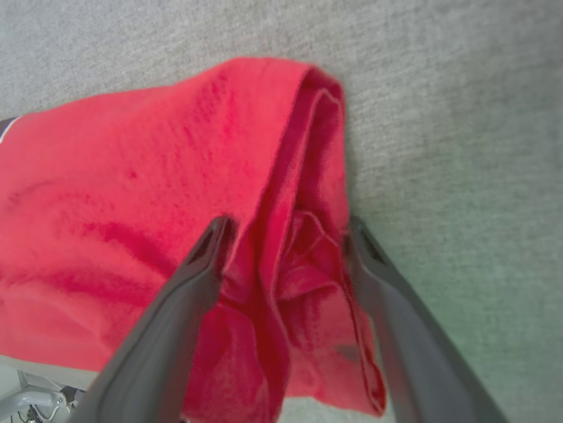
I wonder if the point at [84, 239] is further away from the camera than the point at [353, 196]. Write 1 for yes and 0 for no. 1
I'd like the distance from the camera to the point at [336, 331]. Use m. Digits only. 0.103
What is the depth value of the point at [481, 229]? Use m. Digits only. 0.082
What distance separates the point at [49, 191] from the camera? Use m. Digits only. 0.137
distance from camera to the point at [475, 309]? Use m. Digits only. 0.088
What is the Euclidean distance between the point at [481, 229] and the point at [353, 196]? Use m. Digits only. 0.038
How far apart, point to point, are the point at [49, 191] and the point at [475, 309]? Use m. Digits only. 0.185
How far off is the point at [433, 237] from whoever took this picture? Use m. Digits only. 0.087
